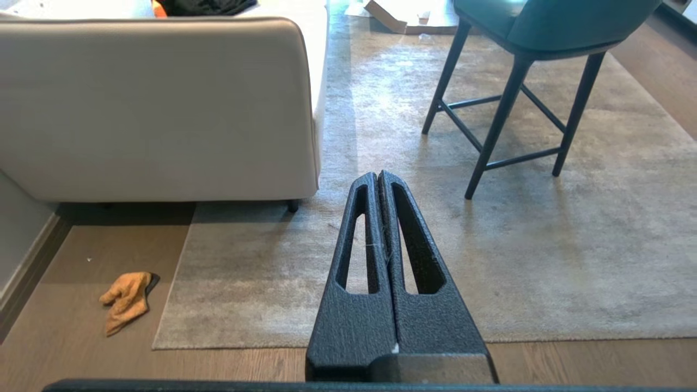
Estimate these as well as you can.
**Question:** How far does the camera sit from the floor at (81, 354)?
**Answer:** 92.6 cm

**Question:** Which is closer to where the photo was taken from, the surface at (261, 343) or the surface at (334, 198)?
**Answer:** the surface at (261, 343)

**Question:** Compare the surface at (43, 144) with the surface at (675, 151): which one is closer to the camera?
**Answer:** the surface at (43, 144)

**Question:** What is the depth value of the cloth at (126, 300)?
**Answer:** 97.2 cm

